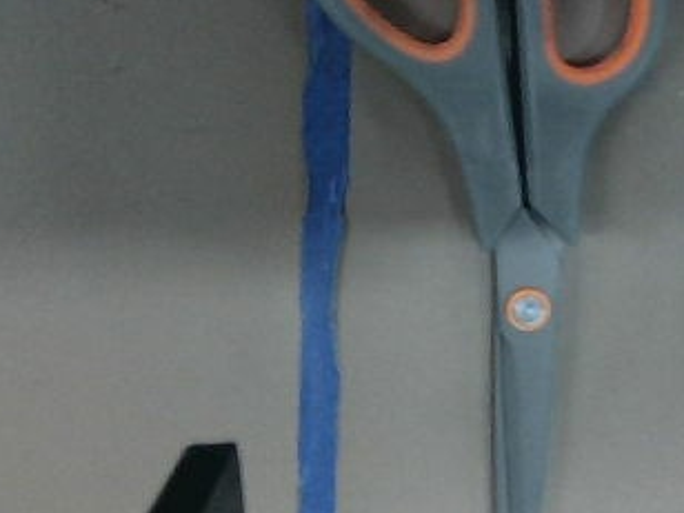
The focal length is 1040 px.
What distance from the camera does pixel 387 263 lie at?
0.246m

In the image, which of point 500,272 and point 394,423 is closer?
point 500,272

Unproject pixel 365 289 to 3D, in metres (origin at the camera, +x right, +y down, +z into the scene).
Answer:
(0.006, 0.008, 0.249)

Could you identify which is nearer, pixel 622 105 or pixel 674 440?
pixel 622 105

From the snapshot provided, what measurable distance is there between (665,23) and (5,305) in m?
0.164

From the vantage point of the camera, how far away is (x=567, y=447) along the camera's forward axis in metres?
0.258

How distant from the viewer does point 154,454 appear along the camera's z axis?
26.3cm

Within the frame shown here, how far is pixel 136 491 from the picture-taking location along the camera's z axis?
0.267 m

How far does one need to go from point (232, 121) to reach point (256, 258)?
3.3 cm

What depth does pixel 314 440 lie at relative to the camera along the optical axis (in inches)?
10.25

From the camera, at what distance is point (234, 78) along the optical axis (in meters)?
0.235

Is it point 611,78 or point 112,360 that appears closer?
point 611,78

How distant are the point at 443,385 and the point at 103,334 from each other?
0.081 meters

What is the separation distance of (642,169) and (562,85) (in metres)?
0.031

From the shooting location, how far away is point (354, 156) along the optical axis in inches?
9.42

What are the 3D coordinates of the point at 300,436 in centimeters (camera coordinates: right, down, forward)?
(-1.0, 4.4, 26.0)

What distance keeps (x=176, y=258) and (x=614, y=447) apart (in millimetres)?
116

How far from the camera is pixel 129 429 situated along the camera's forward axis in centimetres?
26.2

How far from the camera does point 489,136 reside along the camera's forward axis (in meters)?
0.226

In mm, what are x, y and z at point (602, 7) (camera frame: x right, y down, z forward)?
(58, -55, 224)

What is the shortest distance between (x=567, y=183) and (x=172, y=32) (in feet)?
0.306
